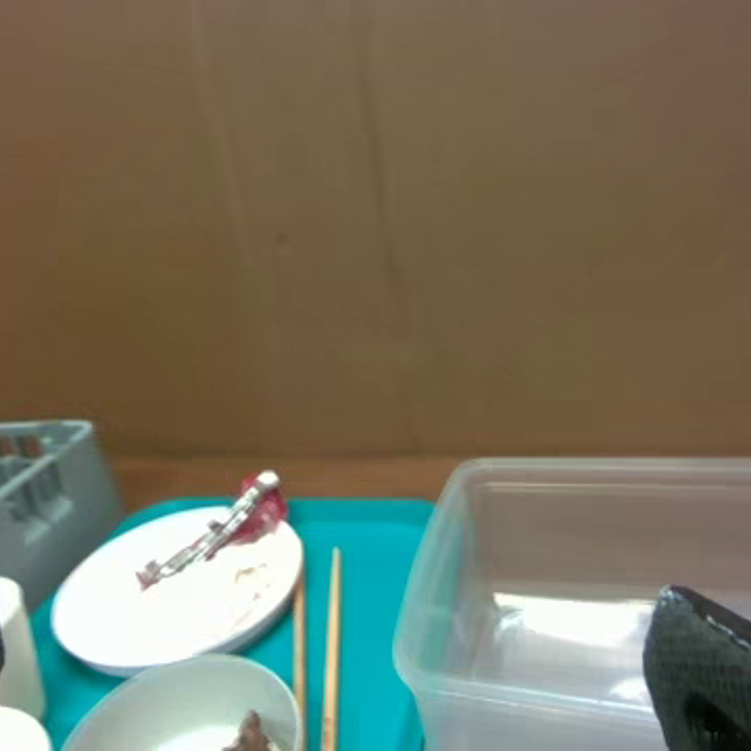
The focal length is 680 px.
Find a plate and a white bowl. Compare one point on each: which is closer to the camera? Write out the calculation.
Plate: at (128, 628), depth ≈ 47.9 cm
White bowl: at (174, 710), depth ≈ 37.4 cm
Depths: 37.4 < 47.9
Closer: white bowl
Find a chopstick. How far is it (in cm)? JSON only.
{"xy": [336, 555], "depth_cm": 52.3}
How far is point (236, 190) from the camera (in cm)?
62.9
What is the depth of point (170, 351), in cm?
72.4
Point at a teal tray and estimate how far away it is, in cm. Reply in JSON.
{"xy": [370, 528], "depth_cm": 55.5}
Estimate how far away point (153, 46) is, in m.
0.60
